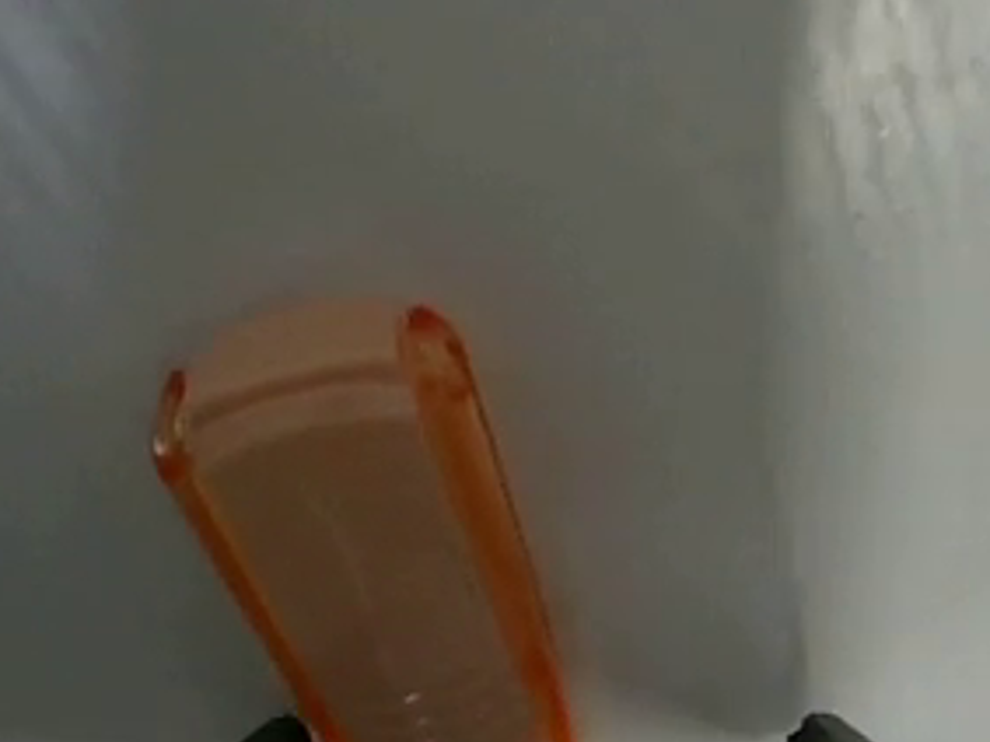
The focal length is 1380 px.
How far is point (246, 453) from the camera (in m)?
0.111
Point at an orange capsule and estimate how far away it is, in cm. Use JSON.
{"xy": [327, 460], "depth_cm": 11.3}
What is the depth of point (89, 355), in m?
0.117
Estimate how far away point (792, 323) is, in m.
0.122
